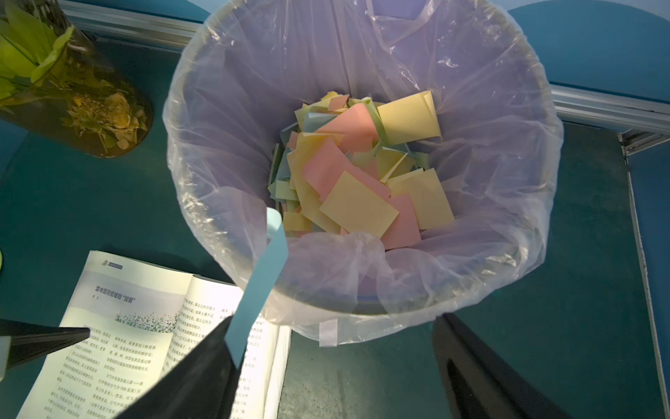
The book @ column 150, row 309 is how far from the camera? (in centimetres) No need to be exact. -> 36 cm
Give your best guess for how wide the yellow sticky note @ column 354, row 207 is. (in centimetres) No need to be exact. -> 5 cm
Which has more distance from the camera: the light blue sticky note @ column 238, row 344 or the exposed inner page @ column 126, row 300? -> The exposed inner page
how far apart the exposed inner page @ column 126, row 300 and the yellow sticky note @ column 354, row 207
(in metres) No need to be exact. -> 0.39 m
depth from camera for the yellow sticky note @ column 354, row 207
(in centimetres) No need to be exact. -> 26 cm
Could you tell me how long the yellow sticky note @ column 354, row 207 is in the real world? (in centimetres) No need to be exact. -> 7 cm
